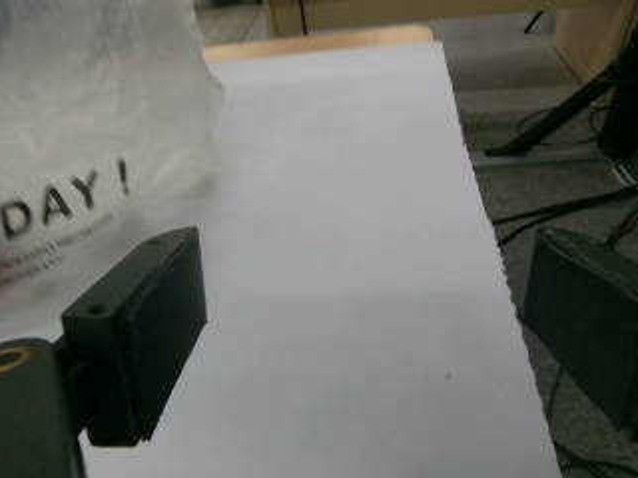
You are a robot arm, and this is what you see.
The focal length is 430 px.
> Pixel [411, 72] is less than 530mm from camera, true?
yes
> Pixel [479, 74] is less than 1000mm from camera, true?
no
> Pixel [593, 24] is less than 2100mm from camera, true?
yes
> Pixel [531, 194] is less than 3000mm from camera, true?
yes
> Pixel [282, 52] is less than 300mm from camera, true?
no
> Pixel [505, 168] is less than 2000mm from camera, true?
yes
